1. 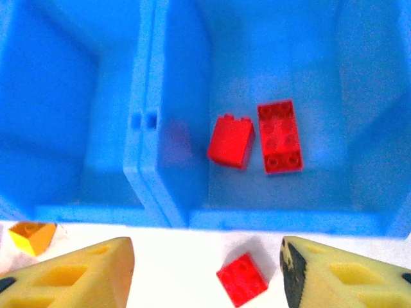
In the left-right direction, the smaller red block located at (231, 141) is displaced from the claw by 2.4 cm right.
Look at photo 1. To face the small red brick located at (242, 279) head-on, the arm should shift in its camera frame down.
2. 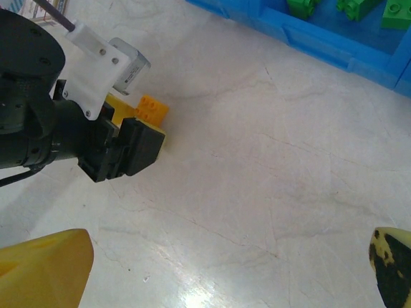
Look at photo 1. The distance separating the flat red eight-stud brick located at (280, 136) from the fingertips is 15.1 cm.
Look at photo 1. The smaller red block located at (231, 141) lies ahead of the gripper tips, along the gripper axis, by 13.5 cm.
